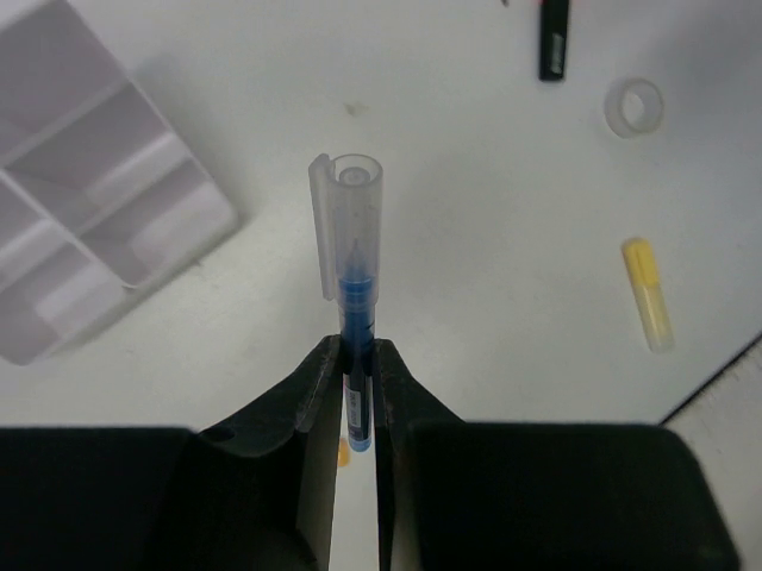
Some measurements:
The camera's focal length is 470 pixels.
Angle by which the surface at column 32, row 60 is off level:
52°
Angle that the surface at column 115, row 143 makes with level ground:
89°
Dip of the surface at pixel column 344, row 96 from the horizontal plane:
0°
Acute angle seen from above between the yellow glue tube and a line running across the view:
68°
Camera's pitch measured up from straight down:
10°
